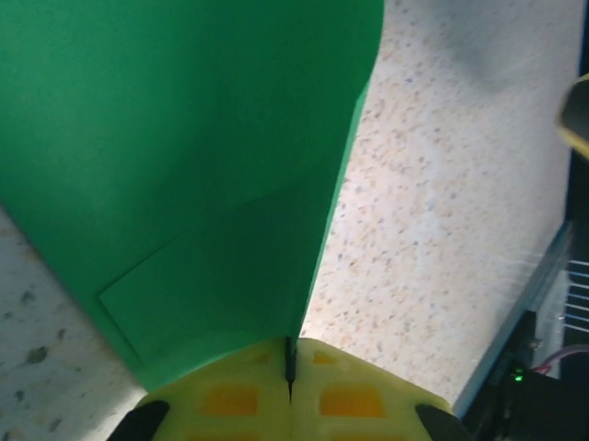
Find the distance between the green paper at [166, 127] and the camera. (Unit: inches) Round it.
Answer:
3in
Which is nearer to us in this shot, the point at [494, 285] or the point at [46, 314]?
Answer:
the point at [46, 314]
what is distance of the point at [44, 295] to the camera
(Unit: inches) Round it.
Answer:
3in
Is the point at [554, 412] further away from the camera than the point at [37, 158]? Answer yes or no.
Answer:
yes
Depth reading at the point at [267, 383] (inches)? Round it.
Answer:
3in
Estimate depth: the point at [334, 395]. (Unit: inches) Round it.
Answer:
3in
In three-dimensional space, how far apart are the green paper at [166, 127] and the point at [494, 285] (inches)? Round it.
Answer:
12in
